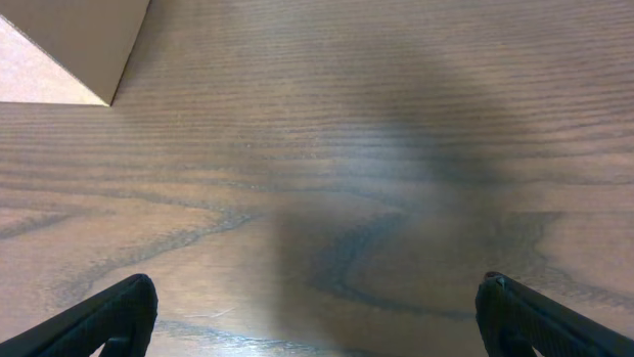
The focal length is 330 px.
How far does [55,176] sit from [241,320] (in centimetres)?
15.2

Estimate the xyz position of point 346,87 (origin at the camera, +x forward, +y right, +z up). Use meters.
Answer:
(0.212, 0.019, 0.058)

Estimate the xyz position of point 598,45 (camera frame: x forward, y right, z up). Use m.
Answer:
(0.207, 0.176, 0.083)

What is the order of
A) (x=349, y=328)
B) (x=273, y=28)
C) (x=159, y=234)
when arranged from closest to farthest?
(x=349, y=328) → (x=159, y=234) → (x=273, y=28)

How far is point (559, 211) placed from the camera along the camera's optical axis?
17.3cm

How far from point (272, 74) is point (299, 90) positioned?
0.023 m

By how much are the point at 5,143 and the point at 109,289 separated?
0.216 m

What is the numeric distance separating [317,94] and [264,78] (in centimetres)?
3.9

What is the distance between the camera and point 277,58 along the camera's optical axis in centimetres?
22.5

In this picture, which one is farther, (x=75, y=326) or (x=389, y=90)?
(x=389, y=90)

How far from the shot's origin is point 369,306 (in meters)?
0.164

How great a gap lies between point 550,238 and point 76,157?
0.922ft

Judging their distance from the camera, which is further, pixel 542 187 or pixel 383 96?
pixel 383 96

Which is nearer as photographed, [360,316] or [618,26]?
[360,316]

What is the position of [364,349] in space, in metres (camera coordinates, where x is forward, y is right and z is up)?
(0.157, 0.023, -0.081)

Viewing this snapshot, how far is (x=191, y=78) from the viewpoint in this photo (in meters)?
0.225

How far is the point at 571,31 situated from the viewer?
213mm

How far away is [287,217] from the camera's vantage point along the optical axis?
184 mm

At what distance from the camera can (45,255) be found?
0.616 ft

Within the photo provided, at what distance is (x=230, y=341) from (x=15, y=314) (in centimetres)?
12.2

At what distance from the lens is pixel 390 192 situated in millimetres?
185

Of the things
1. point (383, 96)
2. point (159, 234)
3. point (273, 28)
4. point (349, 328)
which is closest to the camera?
point (349, 328)

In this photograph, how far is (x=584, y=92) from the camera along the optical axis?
0.645 feet
